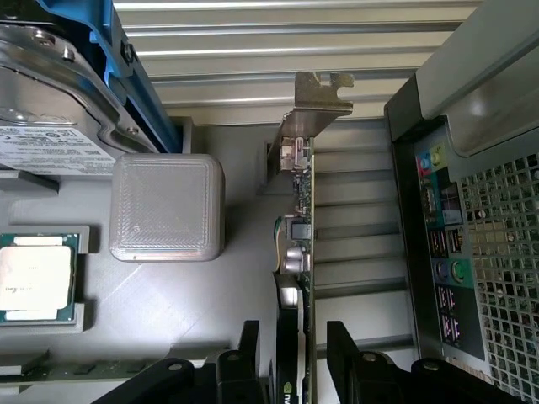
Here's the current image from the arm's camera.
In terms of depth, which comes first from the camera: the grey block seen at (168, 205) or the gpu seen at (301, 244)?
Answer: grey block
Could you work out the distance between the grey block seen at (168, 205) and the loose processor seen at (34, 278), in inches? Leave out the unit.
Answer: 6.7
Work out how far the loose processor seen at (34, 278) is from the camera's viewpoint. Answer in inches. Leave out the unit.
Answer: 7.8
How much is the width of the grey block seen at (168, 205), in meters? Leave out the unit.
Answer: 0.029
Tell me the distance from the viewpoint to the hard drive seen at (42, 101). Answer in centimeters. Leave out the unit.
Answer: 10.6
